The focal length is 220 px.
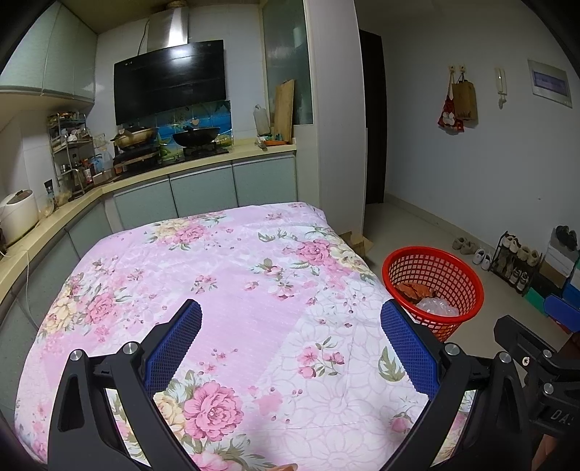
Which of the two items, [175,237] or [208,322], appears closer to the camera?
[208,322]

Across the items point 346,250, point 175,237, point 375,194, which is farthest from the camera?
point 375,194

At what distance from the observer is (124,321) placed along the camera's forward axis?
0.259 meters

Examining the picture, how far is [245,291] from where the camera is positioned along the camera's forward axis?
1.058 feet

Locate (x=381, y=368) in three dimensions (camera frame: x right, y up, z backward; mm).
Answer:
(98, -136, -195)

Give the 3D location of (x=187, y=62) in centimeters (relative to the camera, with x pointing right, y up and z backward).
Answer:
(-71.8, 126.1, -107.7)

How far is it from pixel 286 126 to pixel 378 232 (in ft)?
3.873

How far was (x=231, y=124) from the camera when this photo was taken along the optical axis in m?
1.528

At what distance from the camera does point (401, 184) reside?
220.5cm

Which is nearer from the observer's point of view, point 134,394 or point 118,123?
point 134,394

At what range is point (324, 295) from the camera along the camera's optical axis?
30.3 cm

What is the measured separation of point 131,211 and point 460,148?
2483 mm

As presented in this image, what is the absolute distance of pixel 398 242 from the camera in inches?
66.07

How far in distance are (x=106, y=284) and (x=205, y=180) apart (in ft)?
3.023

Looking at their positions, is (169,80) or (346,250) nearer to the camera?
(346,250)

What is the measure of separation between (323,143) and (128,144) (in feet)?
3.788

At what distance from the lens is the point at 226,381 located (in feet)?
0.641

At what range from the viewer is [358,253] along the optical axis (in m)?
1.223

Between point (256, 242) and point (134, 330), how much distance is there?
0.928 feet

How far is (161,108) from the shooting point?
3.875 feet

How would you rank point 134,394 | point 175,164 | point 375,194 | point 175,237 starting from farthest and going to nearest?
1. point 375,194
2. point 175,164
3. point 175,237
4. point 134,394

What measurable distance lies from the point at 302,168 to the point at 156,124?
116.1 centimetres

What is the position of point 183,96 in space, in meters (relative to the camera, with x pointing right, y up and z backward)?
(-0.742, 1.018, -1.202)
